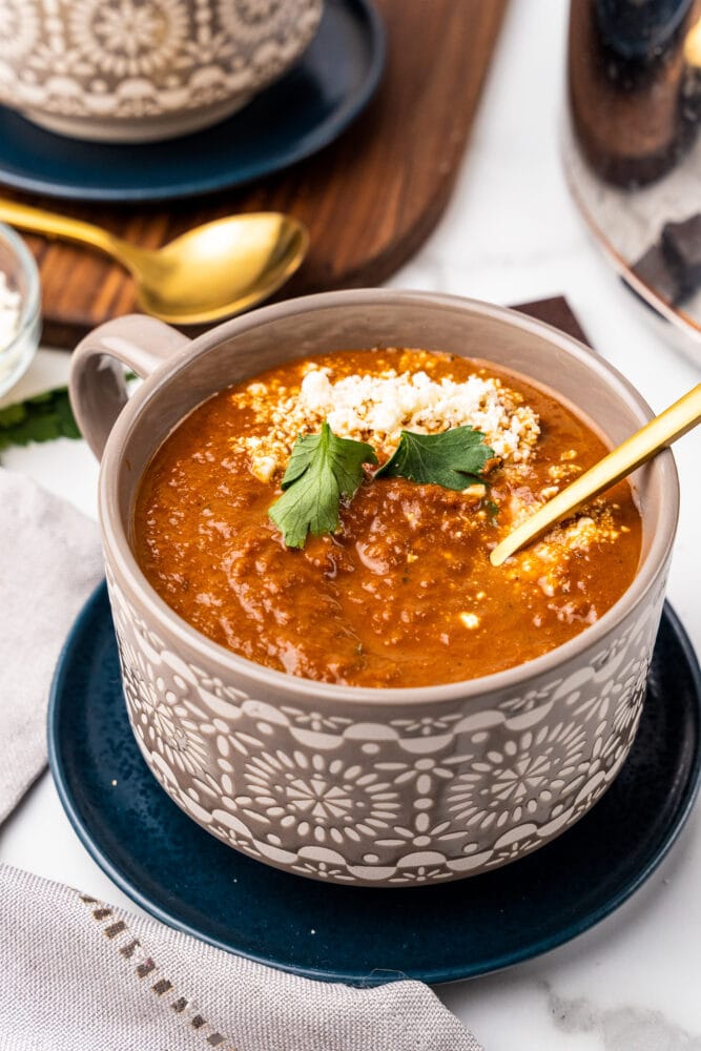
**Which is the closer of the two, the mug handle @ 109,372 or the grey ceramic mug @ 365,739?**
the grey ceramic mug

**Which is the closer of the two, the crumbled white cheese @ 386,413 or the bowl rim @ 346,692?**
the bowl rim

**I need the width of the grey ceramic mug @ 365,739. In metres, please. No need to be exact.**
roughly 0.12 m

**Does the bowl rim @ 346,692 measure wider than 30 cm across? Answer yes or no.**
no

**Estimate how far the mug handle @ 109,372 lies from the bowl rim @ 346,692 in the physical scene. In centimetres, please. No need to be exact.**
roughly 14 cm

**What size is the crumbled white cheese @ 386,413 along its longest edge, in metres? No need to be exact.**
roughly 0.06 m

